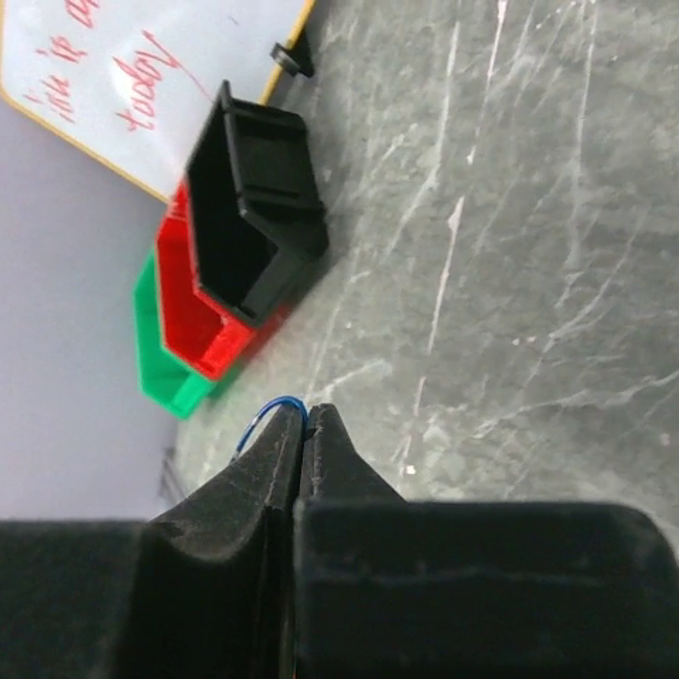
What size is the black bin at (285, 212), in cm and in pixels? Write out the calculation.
Real span ≈ 18.9 cm
Edges: (248, 102), (266, 320)
Span in the image = sqrt((266 - 248)^2 + (320 - 102)^2) = 219 px
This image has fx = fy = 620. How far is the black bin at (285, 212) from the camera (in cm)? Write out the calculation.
Depth = focal length * real span / span in the image = 620 * 18.9 / 219 = 53.5 cm
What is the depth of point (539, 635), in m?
0.029
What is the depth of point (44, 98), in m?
0.671
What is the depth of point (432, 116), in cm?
40.0
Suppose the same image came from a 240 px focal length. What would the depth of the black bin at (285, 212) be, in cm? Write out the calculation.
Depth = focal length * real span / span in the image = 240 * 18.9 / 219 = 20.7 cm
